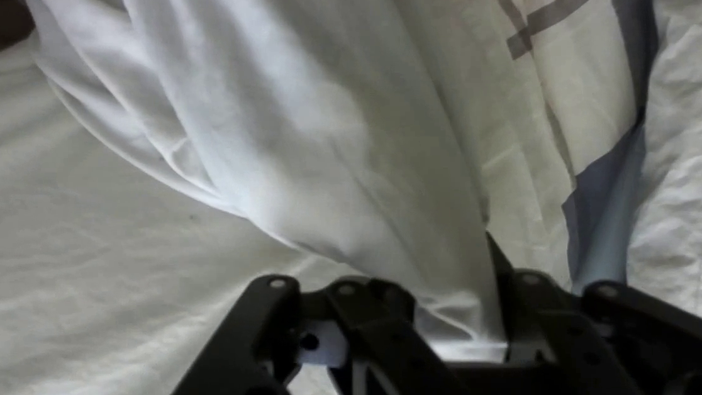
<question>Which is further into the scene, point (107, 131) or point (590, 237)?
A: point (590, 237)
B: point (107, 131)</question>
<answer>A</answer>
<question>Say the depth of point (55, 333).
A: 36.8 centimeters
B: 22.7 centimeters
C: 59.8 centimeters
D: 14.0 centimeters</question>
<answer>D</answer>
<question>Estimate the camera's range to point (659, 236).
A: 49.2 centimeters
B: 20.0 centimeters
C: 77.0 centimeters
D: 31.4 centimeters</question>
<answer>B</answer>
<question>Estimate the distance from the camera to point (672, 178).
A: 30.3 centimeters
B: 12.7 centimeters
C: 46.9 centimeters
D: 19.6 centimeters</question>
<answer>D</answer>
<question>depth check: point (445, 370) vs point (528, 55), which is farther
A: point (528, 55)
B: point (445, 370)</question>
<answer>A</answer>
<question>How distant is point (55, 333) from point (672, 178)?
A: 14.0 centimeters
B: 23.9 centimeters</question>
<answer>B</answer>
